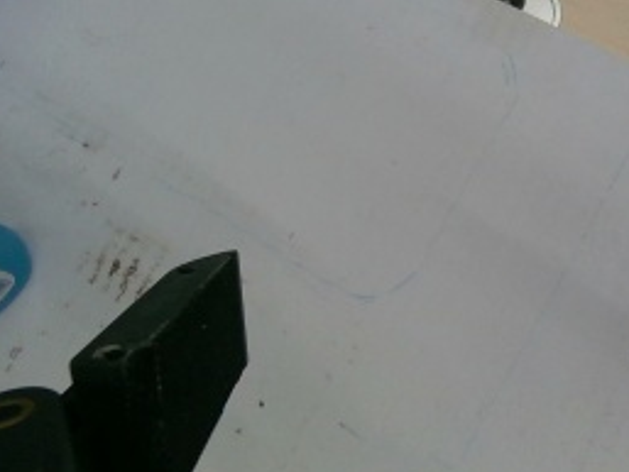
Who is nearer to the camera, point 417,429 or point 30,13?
Point 417,429
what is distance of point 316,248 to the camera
31.7 centimetres
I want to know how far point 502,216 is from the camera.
29.2 centimetres
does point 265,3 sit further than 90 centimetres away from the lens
No
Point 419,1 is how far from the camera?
33.5 centimetres
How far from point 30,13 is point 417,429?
38.4 centimetres
